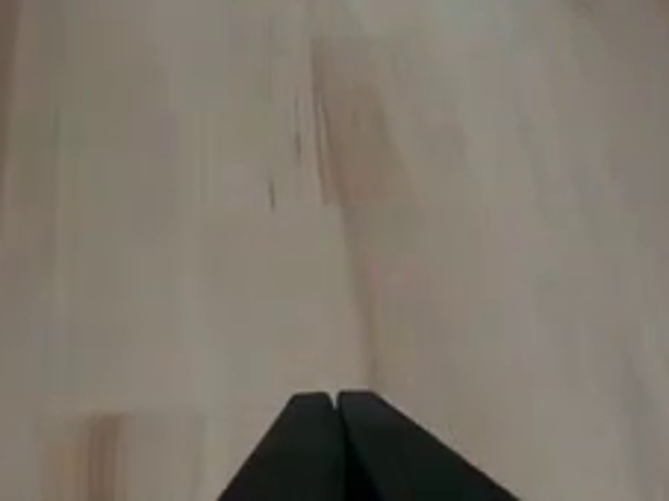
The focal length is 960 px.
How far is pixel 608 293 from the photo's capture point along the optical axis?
0.950 ft

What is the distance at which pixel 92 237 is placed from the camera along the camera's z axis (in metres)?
0.303

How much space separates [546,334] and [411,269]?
0.044m

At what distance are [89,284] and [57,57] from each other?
104mm

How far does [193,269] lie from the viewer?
0.972 ft

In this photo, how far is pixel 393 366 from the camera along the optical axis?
10.90 inches

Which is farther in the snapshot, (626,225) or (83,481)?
(626,225)

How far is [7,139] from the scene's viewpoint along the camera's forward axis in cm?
32.8

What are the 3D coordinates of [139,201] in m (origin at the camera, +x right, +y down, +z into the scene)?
(-0.065, -0.016, 0.312)

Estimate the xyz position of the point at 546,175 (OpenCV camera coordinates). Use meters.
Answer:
(0.067, -0.024, 0.315)

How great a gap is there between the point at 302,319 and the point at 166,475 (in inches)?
2.42

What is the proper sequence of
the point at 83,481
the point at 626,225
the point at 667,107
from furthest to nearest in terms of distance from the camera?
the point at 667,107 > the point at 626,225 > the point at 83,481

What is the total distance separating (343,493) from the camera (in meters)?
0.079

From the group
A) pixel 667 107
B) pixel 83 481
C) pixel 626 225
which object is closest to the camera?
pixel 83 481

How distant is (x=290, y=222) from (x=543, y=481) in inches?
4.33

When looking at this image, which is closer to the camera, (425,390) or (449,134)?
(425,390)

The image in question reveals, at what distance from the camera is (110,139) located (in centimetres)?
32.7

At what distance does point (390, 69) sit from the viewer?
0.343 metres

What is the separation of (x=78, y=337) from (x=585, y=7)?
21.6cm

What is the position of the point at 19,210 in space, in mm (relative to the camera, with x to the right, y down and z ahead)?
(-106, -13, 310)

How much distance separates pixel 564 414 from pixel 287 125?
13.3 cm

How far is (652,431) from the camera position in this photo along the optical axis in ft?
0.870

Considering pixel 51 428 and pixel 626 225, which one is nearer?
pixel 51 428
